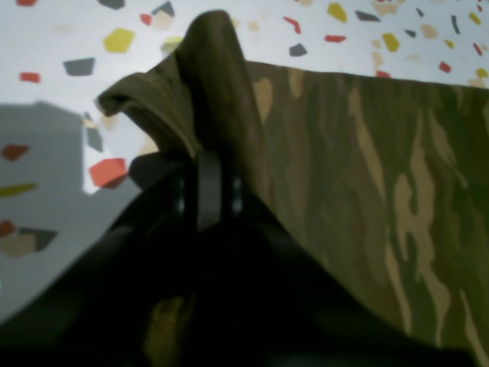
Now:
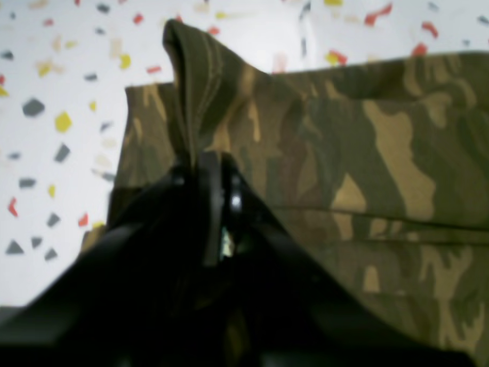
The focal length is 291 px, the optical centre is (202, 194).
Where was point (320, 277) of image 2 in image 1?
on the gripper
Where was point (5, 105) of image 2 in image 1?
out of view
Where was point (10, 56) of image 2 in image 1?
out of view
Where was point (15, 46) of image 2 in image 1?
out of view
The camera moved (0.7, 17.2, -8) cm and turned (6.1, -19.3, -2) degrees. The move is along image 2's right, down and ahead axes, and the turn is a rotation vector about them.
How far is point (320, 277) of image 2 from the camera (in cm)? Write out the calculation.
Same point in image 1: it moves with the camera, so can't triangulate
Depth by eye ≈ 6.4 cm
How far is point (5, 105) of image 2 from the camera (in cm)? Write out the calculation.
Same point in image 1: out of view, so can't triangulate
Depth by eye ≈ 19.3 cm
